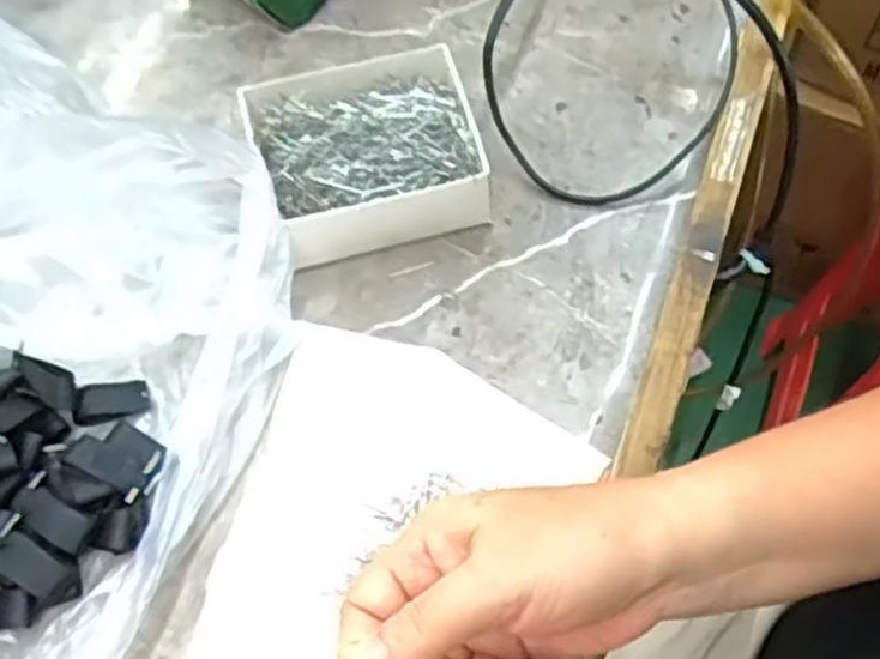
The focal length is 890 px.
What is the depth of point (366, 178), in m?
0.395
